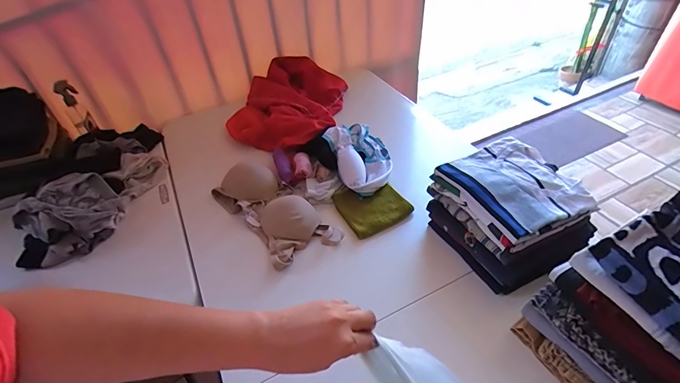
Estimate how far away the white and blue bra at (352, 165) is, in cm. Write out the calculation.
Opposite edges: (340, 125), (370, 196)
Real size ~ 19.0 cm
Size in pixels = sqrt((370 - 340)**2 + (196 - 125)**2) = 77 px
Focal length ~ 360 px
Depth = focal length * real size / size in pixels = 360 * 19.0 / 77 = 88.8 cm
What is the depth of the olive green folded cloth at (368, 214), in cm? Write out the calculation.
Opposite edges: (344, 220), (398, 193)
Real size ~ 13.8 cm
Size in pixels = sqrt((398 - 344)**2 + (220 - 193)**2) = 60 px
Depth = focal length * real size / size in pixels = 360 * 13.8 / 60 = 82.8 cm
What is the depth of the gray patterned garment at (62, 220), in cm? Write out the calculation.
Opposite edges: (23, 241), (125, 203)
Real size ~ 23.5 cm
Size in pixels = sqrt((125 - 23)**2 + (241 - 203)**2) = 109 px
Depth = focal length * real size / size in pixels = 360 * 23.5 / 109 = 77.6 cm
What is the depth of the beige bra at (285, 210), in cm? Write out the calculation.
Opposite edges: (211, 190), (343, 236)
Real size ~ 31.7 cm
Size in pixels = sqrt((343 - 211)**2 + (236 - 190)**2) = 140 px
Depth = focal length * real size / size in pixels = 360 * 31.7 / 140 = 81.5 cm
